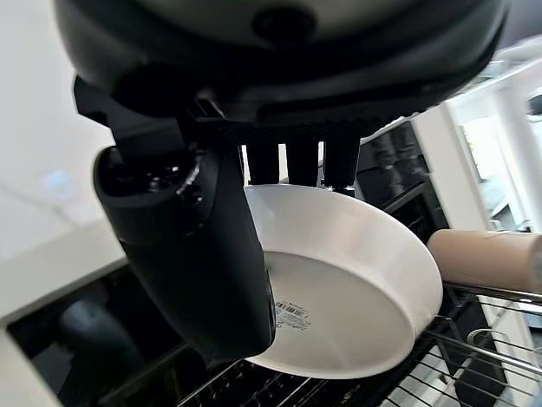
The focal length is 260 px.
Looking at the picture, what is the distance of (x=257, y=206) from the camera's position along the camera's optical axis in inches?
4.23

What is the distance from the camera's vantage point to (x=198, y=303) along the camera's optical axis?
67 millimetres

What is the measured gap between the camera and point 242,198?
0.07 meters

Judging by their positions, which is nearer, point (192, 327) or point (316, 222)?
point (192, 327)

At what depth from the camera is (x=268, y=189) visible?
0.364 feet

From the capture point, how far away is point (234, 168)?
0.220ft

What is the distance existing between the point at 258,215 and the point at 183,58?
68 millimetres

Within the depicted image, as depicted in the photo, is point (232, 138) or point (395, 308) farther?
point (395, 308)

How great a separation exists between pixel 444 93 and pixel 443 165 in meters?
0.50

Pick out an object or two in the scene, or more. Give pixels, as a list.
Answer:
- white plate (356, 299)
- tan cylinder (486, 256)

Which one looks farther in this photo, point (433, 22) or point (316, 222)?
point (316, 222)

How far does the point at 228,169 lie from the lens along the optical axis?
0.07 meters

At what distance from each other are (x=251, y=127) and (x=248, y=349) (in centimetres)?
6.9

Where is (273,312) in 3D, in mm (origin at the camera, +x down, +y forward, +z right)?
(42, 97, 1)

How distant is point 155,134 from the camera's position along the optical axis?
2.18 inches

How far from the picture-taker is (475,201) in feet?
1.64

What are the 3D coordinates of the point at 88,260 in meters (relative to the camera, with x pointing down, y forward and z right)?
(0.050, 0.223, -0.160)

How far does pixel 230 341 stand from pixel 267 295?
18mm
